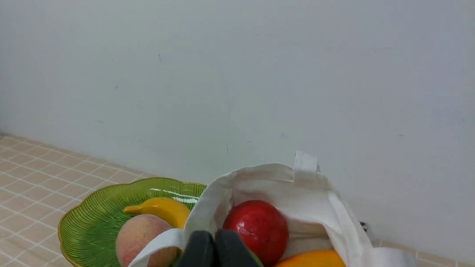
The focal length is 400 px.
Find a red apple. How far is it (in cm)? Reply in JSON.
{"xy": [254, 219], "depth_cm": 47.0}
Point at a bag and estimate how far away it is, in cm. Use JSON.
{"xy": [297, 189], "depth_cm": 48.6}
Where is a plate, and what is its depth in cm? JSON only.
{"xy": [92, 222], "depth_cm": 63.6}
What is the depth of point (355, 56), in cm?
52.7
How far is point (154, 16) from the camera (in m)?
0.648
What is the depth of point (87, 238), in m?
0.603
